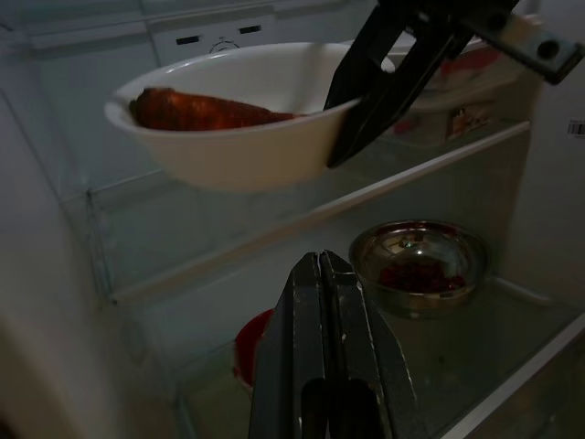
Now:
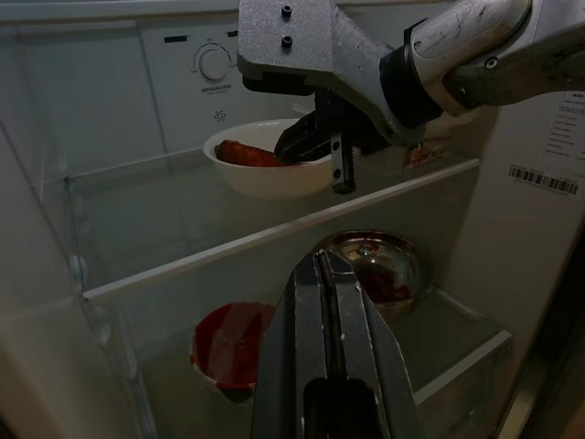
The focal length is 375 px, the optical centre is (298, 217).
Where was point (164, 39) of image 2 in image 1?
[177, 41]
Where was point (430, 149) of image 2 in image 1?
[474, 116]
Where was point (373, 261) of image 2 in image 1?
[419, 252]
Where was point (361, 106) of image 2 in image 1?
moved
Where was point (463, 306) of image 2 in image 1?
[529, 292]
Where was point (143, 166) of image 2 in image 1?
[167, 175]
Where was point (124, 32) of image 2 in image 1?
[136, 37]
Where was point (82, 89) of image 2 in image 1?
[99, 99]
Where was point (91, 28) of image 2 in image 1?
[103, 37]
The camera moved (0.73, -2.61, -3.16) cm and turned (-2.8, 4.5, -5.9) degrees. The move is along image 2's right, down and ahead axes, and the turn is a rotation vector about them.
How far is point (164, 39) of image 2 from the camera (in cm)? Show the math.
Same point in image 1: (177, 41)
Lens distortion: small
With the camera's turn undone = (177, 41) rotated by (2.8, -4.5, 5.9) degrees = (161, -1)
Disparity in y = -1 − 39 = -40 px
Pixels from centre = -1 − 217 = -218 px
Depth = (focal length × move down − pixels from centre × move ahead) / disparity = (375 × (-2.61) − (-218) × (-3.16)) / (-40) = (-978.75 − 688.88) / (-40) = -1667.63 / (-40) = 41.7 cm
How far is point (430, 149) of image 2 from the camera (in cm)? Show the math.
Same point in image 1: (474, 116)
Lens distortion: small
With the camera's turn undone = (474, 116) rotated by (2.8, -4.5, 5.9) degrees = (451, 117)
Disparity in y = 117 − 149 = -32 px
Pixels from centre = 117 − 217 = -100 px
Depth = (focal length × move down − pixels from centre × move ahead) / disparity = (375 × (-2.61) − (-100) × (-3.16)) / (-32) = (-978.75 − 316) / (-32) = -1294.75 / (-32) = 40.5 cm
